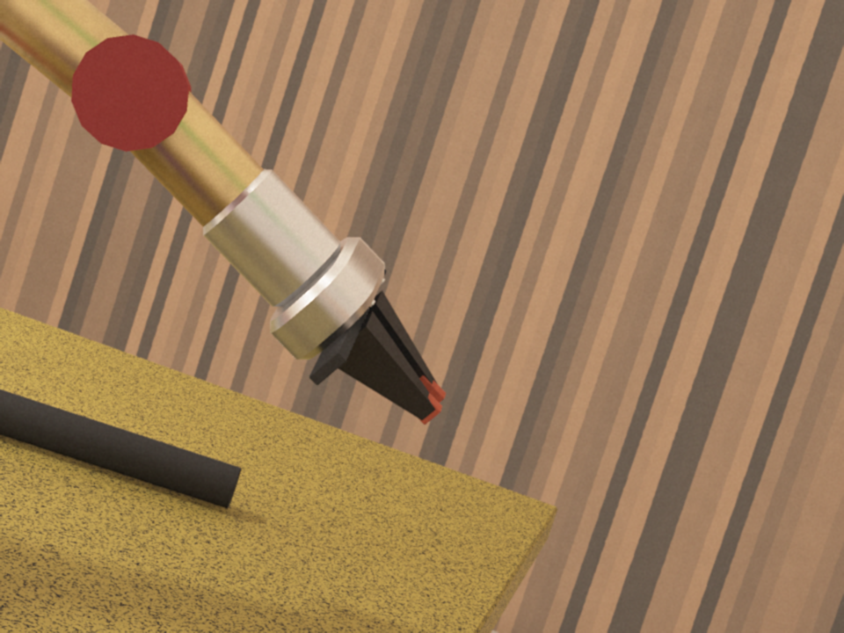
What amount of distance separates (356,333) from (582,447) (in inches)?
101.75

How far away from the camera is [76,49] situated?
2.549 ft

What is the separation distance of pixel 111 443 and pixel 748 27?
8.336 feet

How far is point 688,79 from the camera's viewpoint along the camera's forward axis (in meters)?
3.29

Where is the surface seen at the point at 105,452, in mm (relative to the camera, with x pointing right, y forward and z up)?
(-182, 941, -78)

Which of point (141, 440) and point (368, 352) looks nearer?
point (368, 352)

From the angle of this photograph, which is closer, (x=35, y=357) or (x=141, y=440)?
(x=141, y=440)

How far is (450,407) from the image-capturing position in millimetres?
3447

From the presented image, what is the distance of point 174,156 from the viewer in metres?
0.79

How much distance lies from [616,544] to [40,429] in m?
2.48

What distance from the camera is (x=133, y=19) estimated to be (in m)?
3.76

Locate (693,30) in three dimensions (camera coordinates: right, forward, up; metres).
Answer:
(0.545, 3.295, 0.575)

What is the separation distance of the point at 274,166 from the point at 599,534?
1073 mm

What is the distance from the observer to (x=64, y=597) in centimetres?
70.5

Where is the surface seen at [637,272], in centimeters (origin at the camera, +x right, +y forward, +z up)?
(43.7, 331.6, 9.0)

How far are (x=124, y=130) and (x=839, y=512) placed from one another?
8.547 ft

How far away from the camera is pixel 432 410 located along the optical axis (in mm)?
827

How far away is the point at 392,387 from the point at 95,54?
0.22 m

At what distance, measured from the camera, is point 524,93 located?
3416 mm

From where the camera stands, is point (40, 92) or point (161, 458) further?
point (40, 92)

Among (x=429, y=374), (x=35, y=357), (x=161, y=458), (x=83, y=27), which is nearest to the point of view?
(x=83, y=27)

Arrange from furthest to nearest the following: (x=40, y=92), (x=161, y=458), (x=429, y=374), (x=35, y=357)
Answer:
1. (x=40, y=92)
2. (x=35, y=357)
3. (x=161, y=458)
4. (x=429, y=374)

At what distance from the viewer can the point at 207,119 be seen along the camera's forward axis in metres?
0.80
